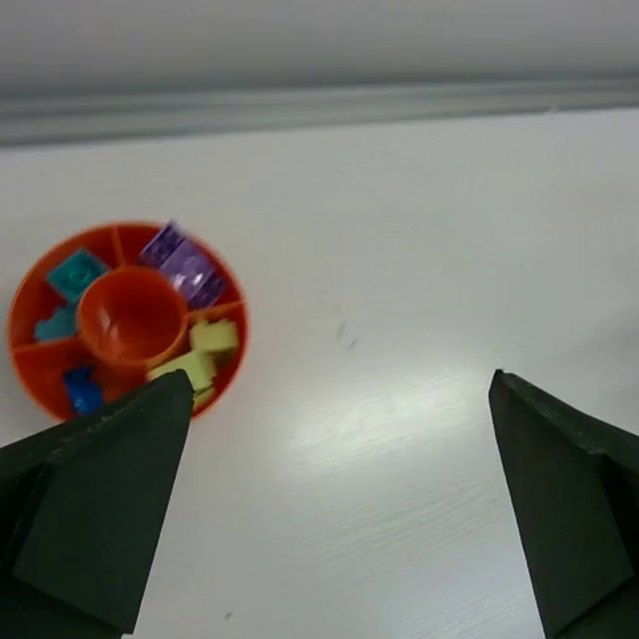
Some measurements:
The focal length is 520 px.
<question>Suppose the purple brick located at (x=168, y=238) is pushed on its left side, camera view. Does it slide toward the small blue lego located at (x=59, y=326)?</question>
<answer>no</answer>
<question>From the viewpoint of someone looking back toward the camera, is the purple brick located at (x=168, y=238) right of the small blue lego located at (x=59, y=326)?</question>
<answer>no</answer>
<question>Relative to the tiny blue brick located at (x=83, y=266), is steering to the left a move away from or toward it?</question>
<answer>toward</answer>
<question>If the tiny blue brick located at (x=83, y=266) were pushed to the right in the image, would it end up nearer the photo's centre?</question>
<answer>yes</answer>
